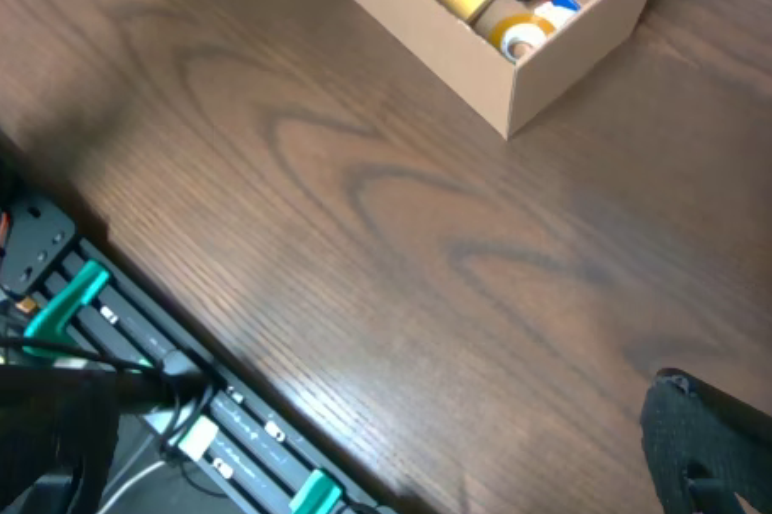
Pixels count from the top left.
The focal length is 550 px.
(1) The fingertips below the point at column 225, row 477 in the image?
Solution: No
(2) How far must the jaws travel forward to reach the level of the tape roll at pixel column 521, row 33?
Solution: 37.6 centimetres
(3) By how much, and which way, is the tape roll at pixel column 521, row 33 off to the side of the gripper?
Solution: Right 11.4 centimetres
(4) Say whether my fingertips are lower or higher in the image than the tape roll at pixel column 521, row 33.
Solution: Lower
